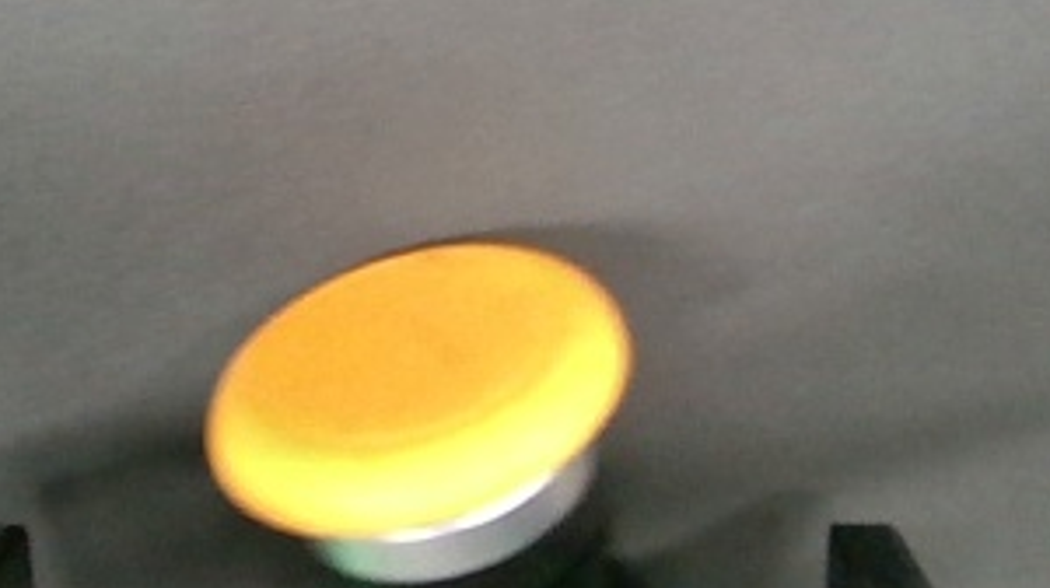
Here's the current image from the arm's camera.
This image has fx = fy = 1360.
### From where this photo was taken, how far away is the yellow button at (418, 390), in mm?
Estimated at 123 mm.

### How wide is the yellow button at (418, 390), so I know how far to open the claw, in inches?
Close to 1.6 in.

